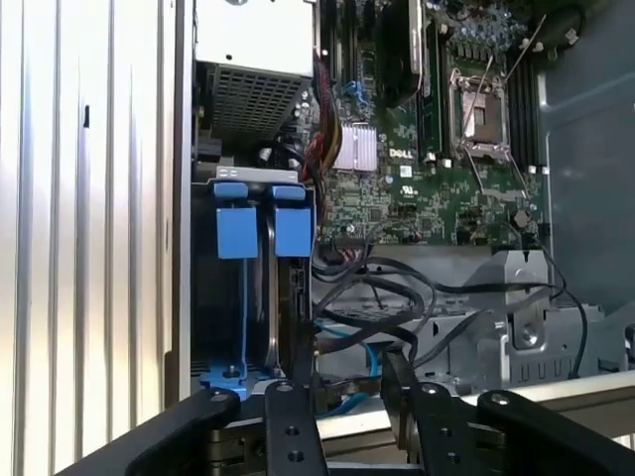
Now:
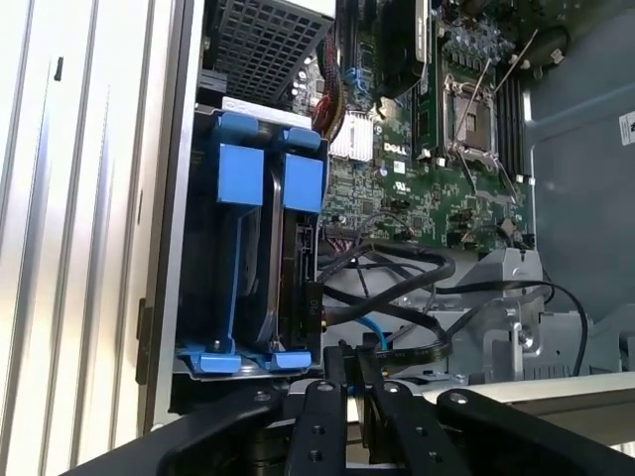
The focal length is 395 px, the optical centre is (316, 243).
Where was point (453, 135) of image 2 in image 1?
[461, 132]
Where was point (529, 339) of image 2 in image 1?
[533, 336]
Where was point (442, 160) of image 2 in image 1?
[448, 161]
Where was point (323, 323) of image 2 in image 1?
[316, 353]
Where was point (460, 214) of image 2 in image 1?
[470, 211]
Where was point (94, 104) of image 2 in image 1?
[119, 145]
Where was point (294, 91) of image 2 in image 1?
[296, 113]
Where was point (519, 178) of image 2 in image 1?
[532, 169]
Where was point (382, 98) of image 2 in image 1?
[384, 106]
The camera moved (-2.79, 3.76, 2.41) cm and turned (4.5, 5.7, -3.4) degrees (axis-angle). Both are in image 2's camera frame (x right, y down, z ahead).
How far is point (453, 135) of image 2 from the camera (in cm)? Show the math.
In image 1: (461, 132)
Lens distortion: small
With the camera's turn undone = (461, 132) rotated by (-4.5, -5.7, 3.4) degrees = (421, 175)
Shift in y = 175 - 135 = 40 px
Pixels from centre = 175 - 243 = -68 px
Depth = (focal length * move down - pixels from centre * move ahead) / shift = (395 * 3.76 - (-68) * 2.41) / 40 = (1485.2 - (-163.88)) / 40 = 1649.08 / 40 = 41.2 cm
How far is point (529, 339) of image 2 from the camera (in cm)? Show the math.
In image 1: (533, 336)
Lens distortion: small
With the camera's turn undone = (533, 336) rotated by (-4.5, -5.7, 3.4) degrees = (482, 376)
Shift in x = 482 - 529 = -47 px
Pixels from centre = 482 - 316 = 166 px
Depth = (focal length * move right - pixels from centre * move ahead) / shift = (395 * (-2.79) - 166 * 2.41) / (-47) = (-1102.05 - 400.06) / (-47) = -1502.11 / (-47) = 32.0 cm
